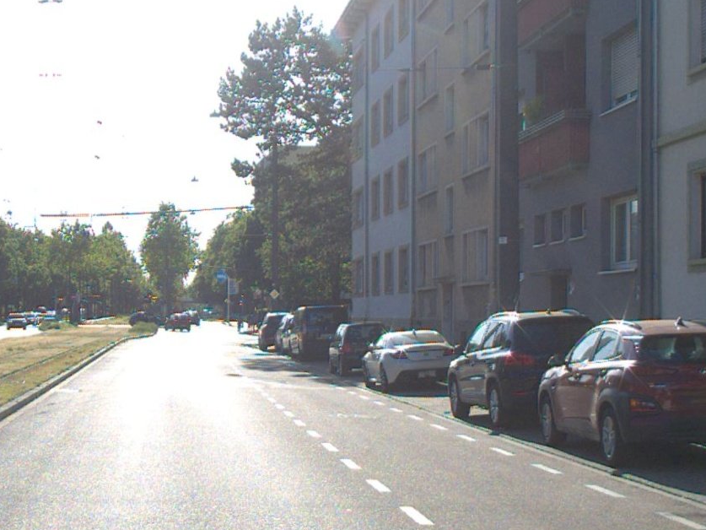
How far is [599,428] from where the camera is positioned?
16.1 metres

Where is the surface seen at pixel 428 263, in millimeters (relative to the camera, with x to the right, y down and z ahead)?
(2606, -35, 48540)

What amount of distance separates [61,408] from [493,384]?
26.6 ft

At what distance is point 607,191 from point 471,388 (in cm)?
781

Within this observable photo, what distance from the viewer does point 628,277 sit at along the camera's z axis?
27514 mm

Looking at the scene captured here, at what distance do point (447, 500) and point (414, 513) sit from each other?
1.03 meters

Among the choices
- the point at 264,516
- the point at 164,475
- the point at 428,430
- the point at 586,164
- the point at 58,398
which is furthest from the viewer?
the point at 586,164

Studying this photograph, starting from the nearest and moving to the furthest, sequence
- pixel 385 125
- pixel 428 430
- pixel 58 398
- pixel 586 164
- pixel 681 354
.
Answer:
pixel 681 354, pixel 428 430, pixel 58 398, pixel 586 164, pixel 385 125

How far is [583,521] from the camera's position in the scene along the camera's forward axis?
37.7 feet

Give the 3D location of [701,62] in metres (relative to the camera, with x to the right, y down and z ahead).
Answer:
(5.89, -3.29, 24.16)

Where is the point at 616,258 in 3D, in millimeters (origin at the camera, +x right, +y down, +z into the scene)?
(5417, -109, 29087)

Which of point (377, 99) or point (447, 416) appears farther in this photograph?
point (377, 99)

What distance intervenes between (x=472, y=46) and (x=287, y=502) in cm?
3097

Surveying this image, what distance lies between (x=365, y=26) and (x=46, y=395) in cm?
3807

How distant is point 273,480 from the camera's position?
1404 cm

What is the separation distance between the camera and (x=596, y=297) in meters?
29.4

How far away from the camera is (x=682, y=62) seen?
2507 cm

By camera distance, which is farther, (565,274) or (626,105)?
(565,274)

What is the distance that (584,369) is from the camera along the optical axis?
1709 centimetres

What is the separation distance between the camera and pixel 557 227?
32739 millimetres

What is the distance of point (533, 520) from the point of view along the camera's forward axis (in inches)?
452

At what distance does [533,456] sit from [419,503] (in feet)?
17.9

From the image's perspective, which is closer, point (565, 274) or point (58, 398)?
point (58, 398)
